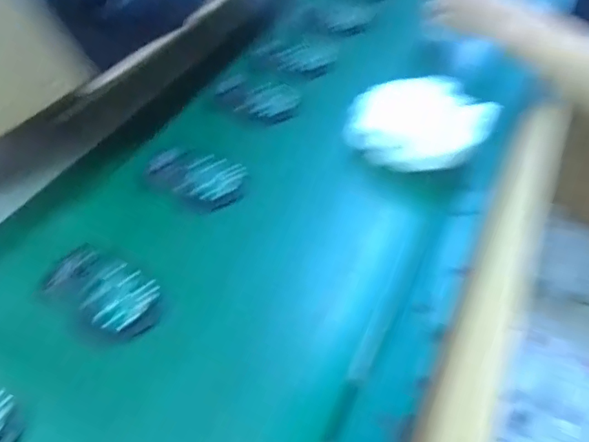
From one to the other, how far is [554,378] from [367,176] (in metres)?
0.325

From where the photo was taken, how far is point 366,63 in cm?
75.4

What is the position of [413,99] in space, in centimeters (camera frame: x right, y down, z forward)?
(14.1, -14.4, 55.1)

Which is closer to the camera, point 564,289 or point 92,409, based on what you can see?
point 92,409

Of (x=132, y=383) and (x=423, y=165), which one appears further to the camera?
(x=423, y=165)

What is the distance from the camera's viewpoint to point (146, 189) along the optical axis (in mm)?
522

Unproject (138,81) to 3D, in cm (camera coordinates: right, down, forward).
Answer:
(-20.4, -18.2, 60.9)

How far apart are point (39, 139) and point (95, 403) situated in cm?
28.0

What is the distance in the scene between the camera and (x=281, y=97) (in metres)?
0.650

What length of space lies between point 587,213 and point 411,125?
33.0 centimetres

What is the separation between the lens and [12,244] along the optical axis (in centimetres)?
49.0

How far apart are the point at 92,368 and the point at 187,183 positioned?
8.67 inches

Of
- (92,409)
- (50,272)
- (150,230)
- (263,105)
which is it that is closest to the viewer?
(92,409)

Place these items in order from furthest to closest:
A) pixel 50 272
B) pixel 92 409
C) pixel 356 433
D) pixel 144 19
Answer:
pixel 144 19 → pixel 50 272 → pixel 92 409 → pixel 356 433

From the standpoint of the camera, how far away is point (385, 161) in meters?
0.546

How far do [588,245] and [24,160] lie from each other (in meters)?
0.744

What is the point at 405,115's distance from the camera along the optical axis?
1.803 ft

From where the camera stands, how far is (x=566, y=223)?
2.248 feet

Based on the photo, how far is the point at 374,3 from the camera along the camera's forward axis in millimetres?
830

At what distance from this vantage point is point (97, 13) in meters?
0.539

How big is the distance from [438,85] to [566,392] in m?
0.389

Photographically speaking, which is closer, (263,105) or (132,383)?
(132,383)

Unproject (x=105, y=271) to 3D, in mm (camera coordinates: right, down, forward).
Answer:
(-184, 49, 454)
